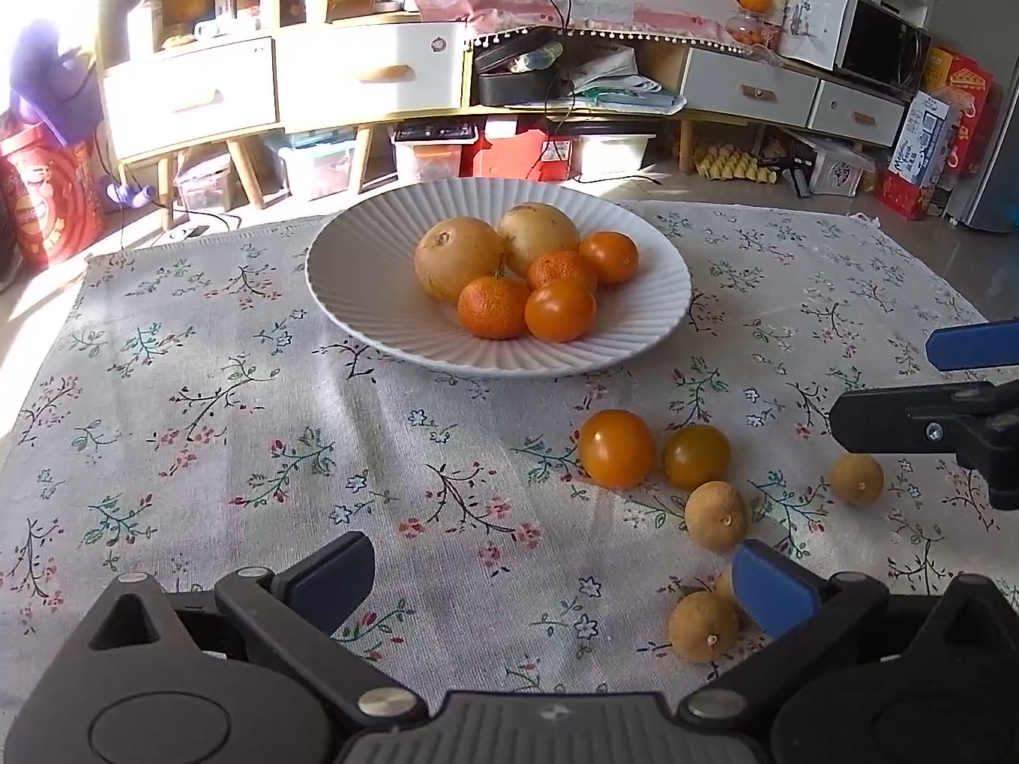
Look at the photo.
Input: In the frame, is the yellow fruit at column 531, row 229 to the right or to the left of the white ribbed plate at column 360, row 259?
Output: right
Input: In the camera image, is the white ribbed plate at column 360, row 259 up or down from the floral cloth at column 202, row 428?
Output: up
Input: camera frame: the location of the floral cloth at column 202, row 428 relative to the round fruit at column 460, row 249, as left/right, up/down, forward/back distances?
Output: left: 4.3 inches, down: 3.6 inches, back: 2.3 inches
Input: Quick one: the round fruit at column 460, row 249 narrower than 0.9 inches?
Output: no
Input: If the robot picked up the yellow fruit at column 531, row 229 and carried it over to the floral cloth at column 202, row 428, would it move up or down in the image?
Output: down
